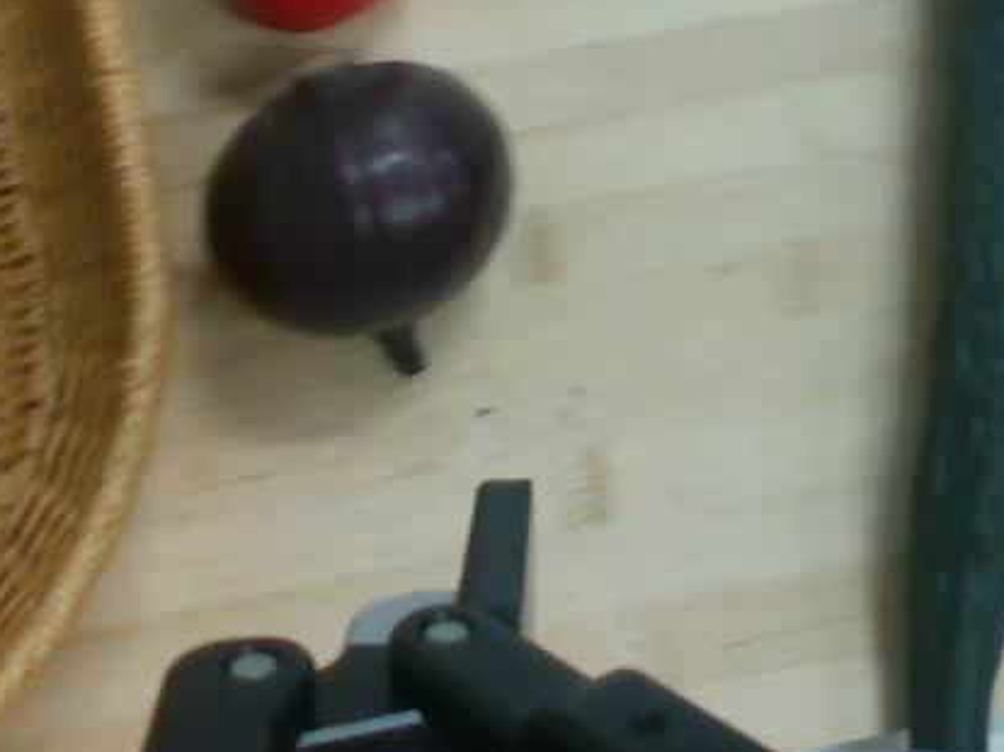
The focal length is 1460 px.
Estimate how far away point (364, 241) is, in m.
0.363
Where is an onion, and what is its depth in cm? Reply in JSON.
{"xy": [357, 195], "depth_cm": 36.2}
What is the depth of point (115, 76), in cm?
36.7
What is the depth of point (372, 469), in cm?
41.3
